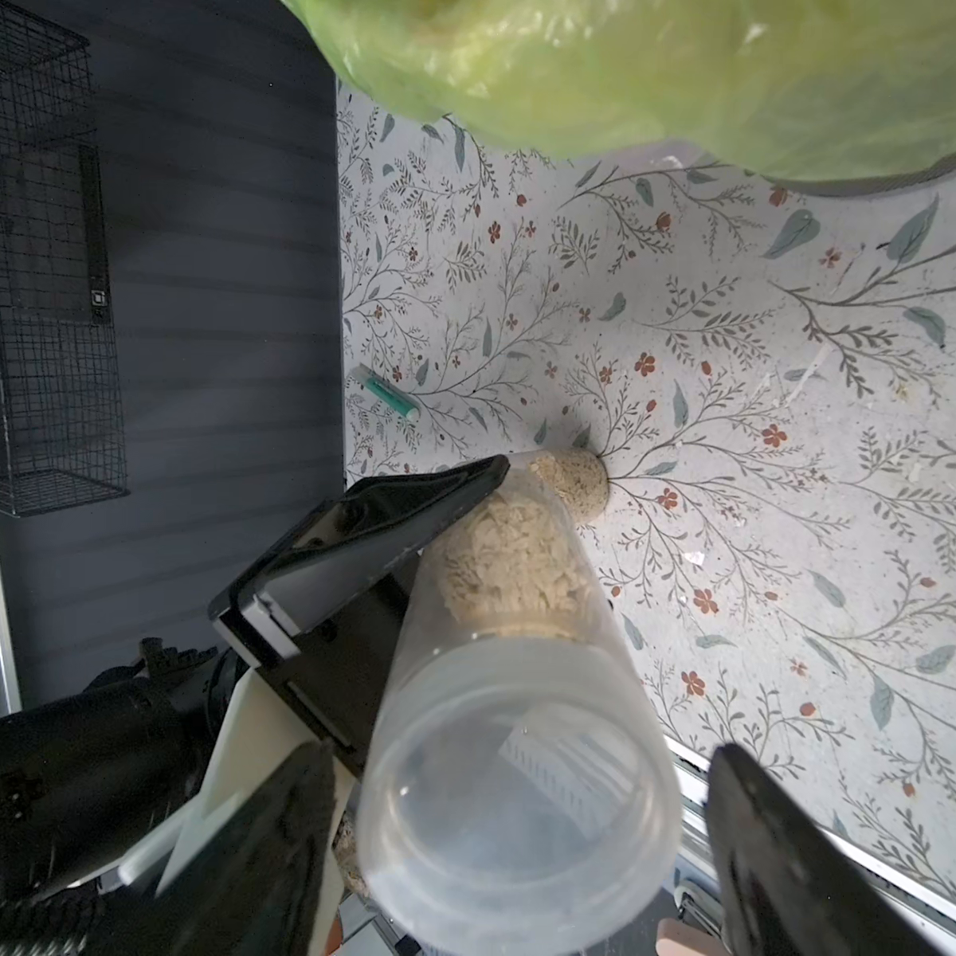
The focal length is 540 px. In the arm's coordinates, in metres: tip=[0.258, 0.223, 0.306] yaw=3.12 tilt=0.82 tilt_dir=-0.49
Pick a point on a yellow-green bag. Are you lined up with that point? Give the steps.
Yellow-green bag: at (805, 88)
Spot straight below the gripper: (887, 515)
Error right in the image ≈ 0.023 m (as if seen from straight overhead; perspective puts the point's pixel left of the landing spot)
Error up in the image ≈ 0.117 m
Image right, in the arm's axes = (cos(yaw), sin(yaw)) = (cos(3.12), sin(3.12)) = (-1.000, 0.022)
Image up, in the arm's axes = (-sin(yaw), cos(yaw)) = (-0.022, -1.000)
Move = error right × image right + error up × image up = 0.023 × (-1.000, 0.022) + 0.117 × (-0.022, -1.000) = (-0.026, -0.116) m
New position = tip + move = (0.258, 0.223) + (-0.026, -0.116) = (0.232, 0.107) m
Distance to move = √((-0.026)² + (-0.116)²) = 0.119 m
Lined up (within 0.02 m)? 0.119 ≥ 0.02, so no
